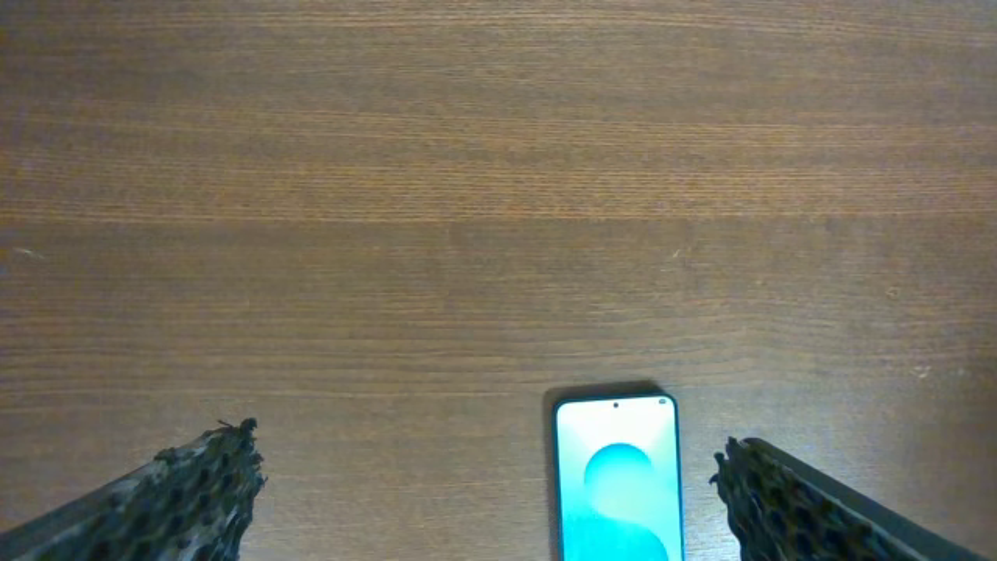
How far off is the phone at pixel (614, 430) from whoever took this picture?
0.300 m

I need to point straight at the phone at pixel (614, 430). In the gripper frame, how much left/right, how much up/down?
right: 0.069 m, down: 0.139 m

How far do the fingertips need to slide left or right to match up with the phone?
right: 0.069 m

